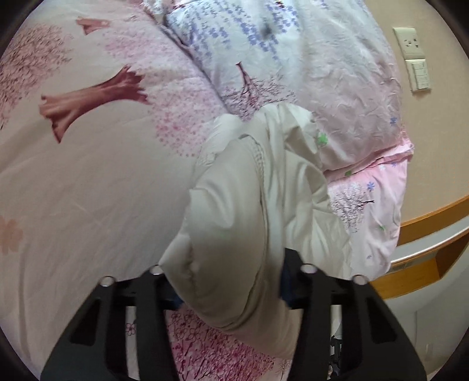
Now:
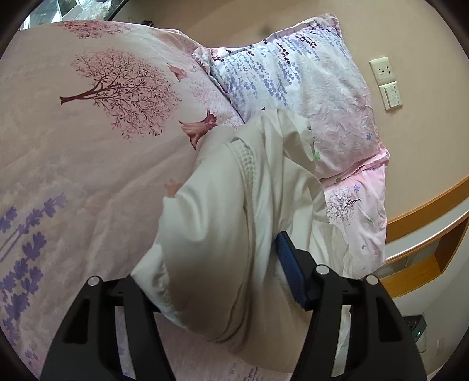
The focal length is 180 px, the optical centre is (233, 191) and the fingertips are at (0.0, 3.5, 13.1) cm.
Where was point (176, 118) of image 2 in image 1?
[41, 91]
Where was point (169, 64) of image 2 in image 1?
[80, 18]
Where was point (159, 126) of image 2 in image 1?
[4, 115]
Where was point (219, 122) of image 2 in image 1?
[148, 84]
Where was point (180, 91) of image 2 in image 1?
[78, 47]
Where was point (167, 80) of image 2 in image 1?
[59, 38]
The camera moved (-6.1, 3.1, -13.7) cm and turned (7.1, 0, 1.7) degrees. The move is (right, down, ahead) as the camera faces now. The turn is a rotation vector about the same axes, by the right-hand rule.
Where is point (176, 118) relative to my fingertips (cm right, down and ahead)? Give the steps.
In image 1: (41, 91)
Lens distortion: too large to triangulate
Estimated depth ≈ 19.5 cm
Right of the camera ≈ -6.7 cm
Down from the camera ≈ -8.7 cm
From the fingertips = (right, down, depth) − fingertips = (-6.7, -8.7, 19.5) − (0.0, 3.5, 13.1) = (-6.7, -12.2, 6.4) cm
Would the fingertips close on that exact spot? no
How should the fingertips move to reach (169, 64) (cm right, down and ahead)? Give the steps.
In image 1: (80, 18)
Lens distortion: too large to triangulate
Estimated depth ≈ 21.5 cm
Right of the camera ≈ -9.9 cm
Down from the camera ≈ -19.5 cm
From the fingertips = (right, down, depth) − fingertips = (-9.9, -19.5, 21.5) − (0.0, 3.5, 13.1) = (-9.9, -23.0, 8.4) cm
Would the fingertips close on that exact spot? no
